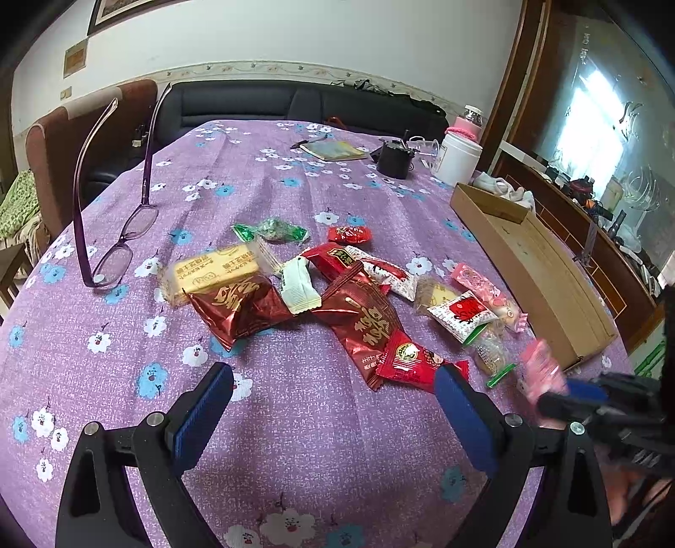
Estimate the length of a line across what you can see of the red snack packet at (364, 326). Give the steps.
True size ≈ 4.2 cm
Opposite edges: (342, 344), (391, 306)
Size in pixels = √((391 − 342)² + (344 − 306)²) = 62 px
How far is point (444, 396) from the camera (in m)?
0.099
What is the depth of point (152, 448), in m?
0.051
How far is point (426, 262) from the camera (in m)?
0.244
